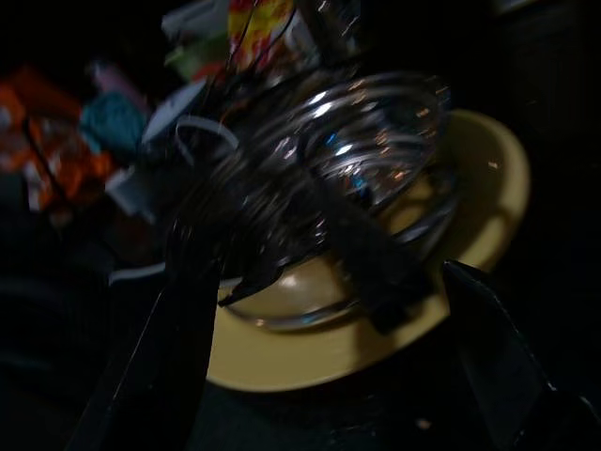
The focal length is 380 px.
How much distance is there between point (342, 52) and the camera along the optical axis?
37.6cm

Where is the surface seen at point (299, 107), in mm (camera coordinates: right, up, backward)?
(-1, 71, -244)

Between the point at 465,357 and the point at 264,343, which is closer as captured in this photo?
the point at 465,357

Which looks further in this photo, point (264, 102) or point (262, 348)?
point (264, 102)

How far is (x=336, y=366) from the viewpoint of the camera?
0.460 ft

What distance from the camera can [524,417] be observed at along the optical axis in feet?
0.23

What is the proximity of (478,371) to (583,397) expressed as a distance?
0.03 meters

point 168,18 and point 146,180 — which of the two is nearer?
point 146,180

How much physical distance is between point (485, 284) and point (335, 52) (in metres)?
0.34

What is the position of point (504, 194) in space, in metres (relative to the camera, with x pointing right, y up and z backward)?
(0.088, 0.011, -0.164)

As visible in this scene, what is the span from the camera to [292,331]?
16.6 centimetres

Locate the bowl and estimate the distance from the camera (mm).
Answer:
[357,169], 216 mm

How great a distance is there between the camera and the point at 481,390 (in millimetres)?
84

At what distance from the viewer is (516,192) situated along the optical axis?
162 mm

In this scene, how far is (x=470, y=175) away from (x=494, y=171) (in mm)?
11

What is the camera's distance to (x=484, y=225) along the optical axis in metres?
0.16

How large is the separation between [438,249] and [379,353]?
0.05m

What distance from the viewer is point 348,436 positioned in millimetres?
157
